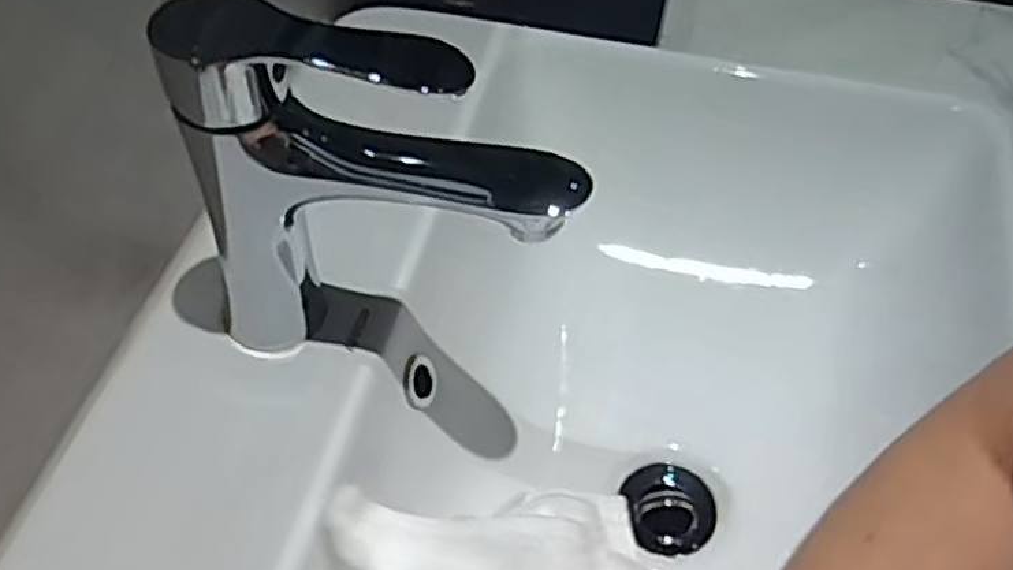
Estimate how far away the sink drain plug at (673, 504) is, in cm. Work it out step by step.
Edges: (619, 494), (713, 494)
Actual size ≈ 5.6 cm
Apparent size = 713 − 619 = 94 px
Focal length ≈ 910 px
Distance = focal length × actual size ÷ apparent size = 910 × 5.6 ÷ 94 = 54.2 cm
